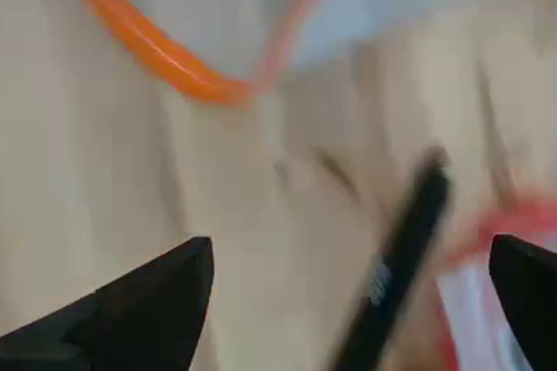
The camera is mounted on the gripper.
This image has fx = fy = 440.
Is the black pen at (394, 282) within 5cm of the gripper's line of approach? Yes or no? no
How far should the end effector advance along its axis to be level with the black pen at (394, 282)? In the pointing direction, the distance still to close between the jaws and the black pen at (394, 282) is 9.0cm.
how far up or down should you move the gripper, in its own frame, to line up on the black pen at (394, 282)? In the tool frame, the vertical correction needed to align with the black pen at (394, 282) is 7.1cm down.
